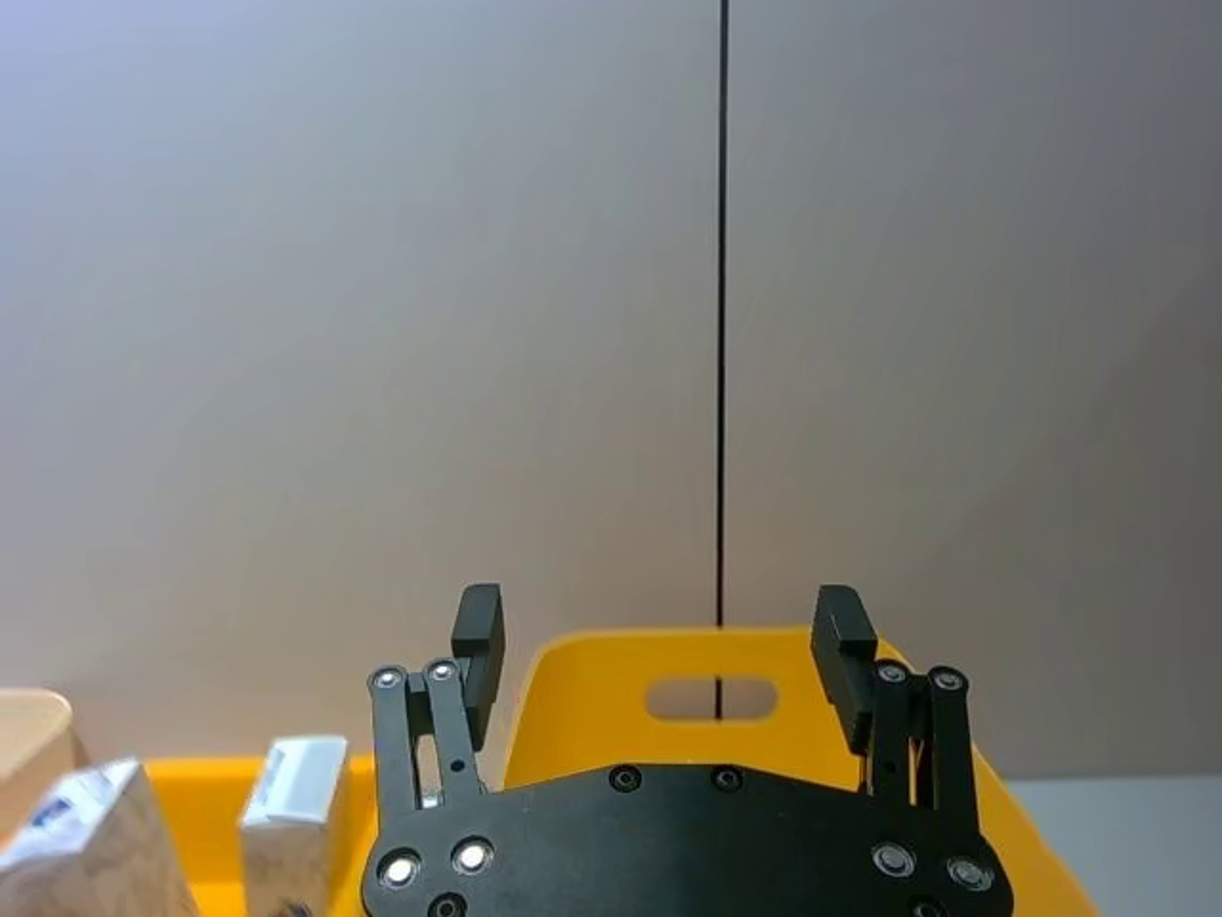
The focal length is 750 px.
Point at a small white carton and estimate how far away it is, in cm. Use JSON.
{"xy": [294, 826], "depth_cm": 30.9}
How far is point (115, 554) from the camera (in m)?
0.44
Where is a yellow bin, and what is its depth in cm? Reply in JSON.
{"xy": [583, 717], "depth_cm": 44.3}
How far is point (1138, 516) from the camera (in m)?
0.44
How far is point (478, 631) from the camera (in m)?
0.15
